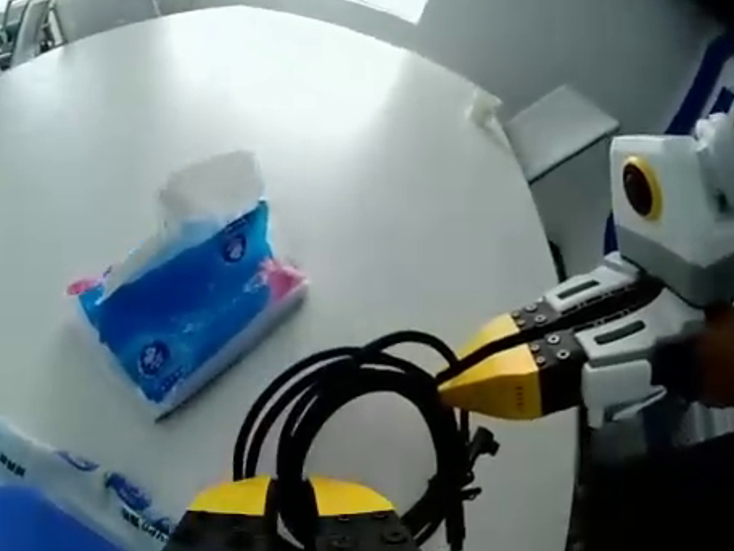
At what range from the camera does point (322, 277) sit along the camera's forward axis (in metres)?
0.259

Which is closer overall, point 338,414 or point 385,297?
point 338,414

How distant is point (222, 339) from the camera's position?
6.94 inches

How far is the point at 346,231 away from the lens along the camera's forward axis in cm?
29.9

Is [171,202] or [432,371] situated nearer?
[171,202]

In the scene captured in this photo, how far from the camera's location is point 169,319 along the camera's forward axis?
0.160 meters

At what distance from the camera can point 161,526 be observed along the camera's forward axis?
117 mm

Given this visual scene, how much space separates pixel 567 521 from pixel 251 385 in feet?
0.969

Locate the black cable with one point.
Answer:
(364, 408)

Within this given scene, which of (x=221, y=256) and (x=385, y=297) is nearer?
(x=221, y=256)

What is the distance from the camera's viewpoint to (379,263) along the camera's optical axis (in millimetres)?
288

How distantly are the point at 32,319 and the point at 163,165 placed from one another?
19.5 centimetres

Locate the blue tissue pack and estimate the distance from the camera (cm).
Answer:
[189,303], 16.7 cm

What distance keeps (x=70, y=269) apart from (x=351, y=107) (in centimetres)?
43.4

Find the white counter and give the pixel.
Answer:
(292, 118)

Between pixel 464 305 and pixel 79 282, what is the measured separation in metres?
0.316

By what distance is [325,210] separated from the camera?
0.307 m

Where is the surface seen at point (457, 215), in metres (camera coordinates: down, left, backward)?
(-0.070, -0.105, -0.378)

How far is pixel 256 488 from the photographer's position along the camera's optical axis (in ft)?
0.276

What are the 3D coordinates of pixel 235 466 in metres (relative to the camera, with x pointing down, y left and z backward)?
(0.101, 0.067, -0.151)

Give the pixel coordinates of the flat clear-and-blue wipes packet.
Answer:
[10,500]
